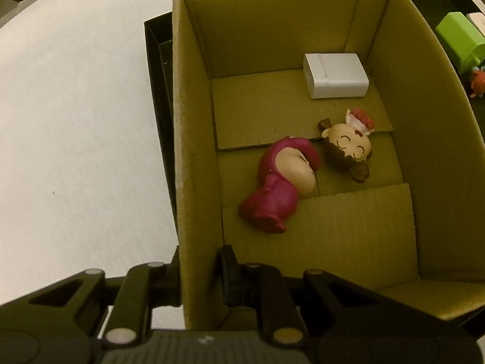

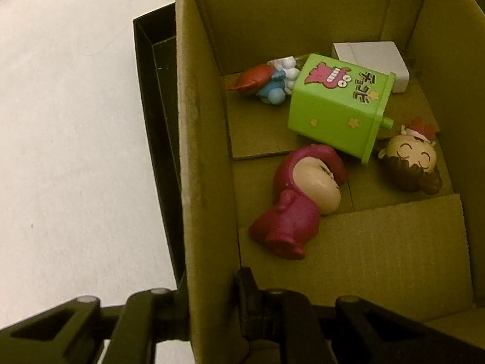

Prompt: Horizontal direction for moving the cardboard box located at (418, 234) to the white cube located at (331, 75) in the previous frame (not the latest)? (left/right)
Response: Left

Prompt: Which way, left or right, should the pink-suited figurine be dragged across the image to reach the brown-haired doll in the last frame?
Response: Right

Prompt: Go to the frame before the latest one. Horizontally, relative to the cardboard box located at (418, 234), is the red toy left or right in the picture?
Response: Left

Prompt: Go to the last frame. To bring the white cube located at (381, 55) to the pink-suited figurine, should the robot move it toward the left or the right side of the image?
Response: Left

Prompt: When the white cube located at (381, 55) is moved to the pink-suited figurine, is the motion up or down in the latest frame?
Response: Down

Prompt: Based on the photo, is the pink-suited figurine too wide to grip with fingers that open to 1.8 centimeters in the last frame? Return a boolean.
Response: True

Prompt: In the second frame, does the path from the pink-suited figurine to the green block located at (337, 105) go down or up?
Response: Up

